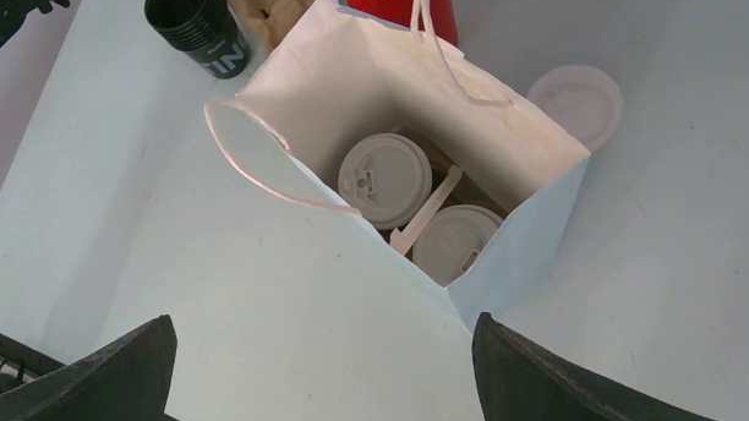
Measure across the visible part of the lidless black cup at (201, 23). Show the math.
True span ≈ 8.1 cm
Edge pixels: (176, 49), (225, 0)
Span in pixels = √((225 - 176)² + (49 - 0)²) = 69 px
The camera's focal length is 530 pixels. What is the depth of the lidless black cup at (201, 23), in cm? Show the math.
Depth = focal length · true span / span in pixels = 530 · 8.1 / 69 = 62.2 cm
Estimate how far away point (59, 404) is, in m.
0.085
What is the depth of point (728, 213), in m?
0.499
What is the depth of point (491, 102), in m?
0.346
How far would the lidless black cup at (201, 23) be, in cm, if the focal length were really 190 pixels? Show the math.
Depth = focal length · true span / span in pixels = 190 · 8.1 / 69 = 22.3 cm
